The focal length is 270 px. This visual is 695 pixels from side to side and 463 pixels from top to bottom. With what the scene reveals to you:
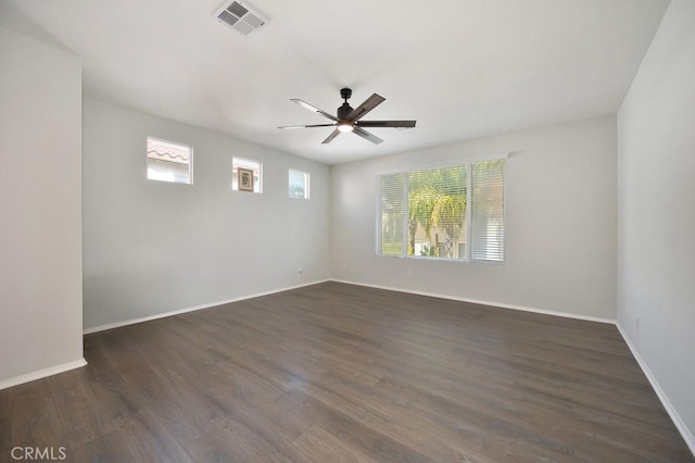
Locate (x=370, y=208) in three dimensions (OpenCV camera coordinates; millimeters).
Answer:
(518, -518, 6078)

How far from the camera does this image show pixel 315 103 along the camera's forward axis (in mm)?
3402

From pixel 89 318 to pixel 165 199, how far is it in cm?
173

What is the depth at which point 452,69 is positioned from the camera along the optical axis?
2666 millimetres

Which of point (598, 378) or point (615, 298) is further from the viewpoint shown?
point (615, 298)

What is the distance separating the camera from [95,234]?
11.0ft

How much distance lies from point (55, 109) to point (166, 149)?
1640mm

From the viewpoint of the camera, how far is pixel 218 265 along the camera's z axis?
15.1ft

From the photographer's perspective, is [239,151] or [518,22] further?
[239,151]

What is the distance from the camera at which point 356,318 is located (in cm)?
388

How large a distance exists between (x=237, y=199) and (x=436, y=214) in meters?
3.64

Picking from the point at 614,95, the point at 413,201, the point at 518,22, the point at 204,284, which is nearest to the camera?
the point at 518,22

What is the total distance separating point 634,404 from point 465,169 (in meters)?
3.66

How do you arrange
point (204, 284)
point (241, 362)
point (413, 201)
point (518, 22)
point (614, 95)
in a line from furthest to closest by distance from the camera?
point (413, 201) → point (204, 284) → point (614, 95) → point (241, 362) → point (518, 22)

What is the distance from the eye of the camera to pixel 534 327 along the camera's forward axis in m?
3.53

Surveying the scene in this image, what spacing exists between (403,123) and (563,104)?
223cm

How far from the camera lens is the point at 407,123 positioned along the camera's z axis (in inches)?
111

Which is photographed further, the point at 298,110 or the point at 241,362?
the point at 298,110

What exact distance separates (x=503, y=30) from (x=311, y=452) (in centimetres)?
322

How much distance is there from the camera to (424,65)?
103 inches

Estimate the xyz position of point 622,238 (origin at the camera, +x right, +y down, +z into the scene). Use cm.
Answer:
(335, 9, 333)

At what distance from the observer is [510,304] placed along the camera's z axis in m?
4.38

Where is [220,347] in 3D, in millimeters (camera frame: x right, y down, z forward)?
(-1351, 1235, 2924)
